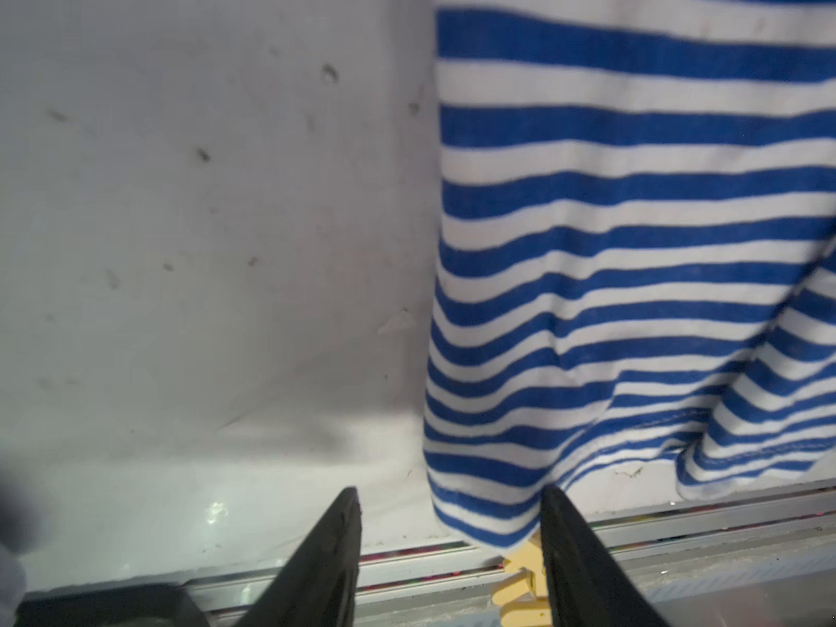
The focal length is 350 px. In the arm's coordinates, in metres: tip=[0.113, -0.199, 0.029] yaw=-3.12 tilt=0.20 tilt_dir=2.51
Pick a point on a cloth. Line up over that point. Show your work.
Cloth: pixel (701, 249)
Going straight down, the gripper lands at: (452, 513)
Error right in the image ≈ 0.054 m
Error up in the image ≈ 0.064 m
Image right, in the arm's axes = (cos(yaw), sin(yaw)) = (cos(-3.12), sin(-3.12)) = (-1.000, -0.022)
Image up, in the arm's axes = (-sin(yaw), cos(yaw)) = (0.022, -1.000)
Move = error right × image right + error up × image up = 0.054 × (-1.000, -0.022) + 0.064 × (0.022, -1.000) = (-0.053, -0.065) m
Goal = tip + move = (0.113, -0.199) + (-0.053, -0.065) = (0.060, -0.264) m
Length of the move = √((-0.053)² + (-0.065)²) = 0.084 m
Lined up already (within 0.02 m)? 0.084 ≥ 0.02, so no
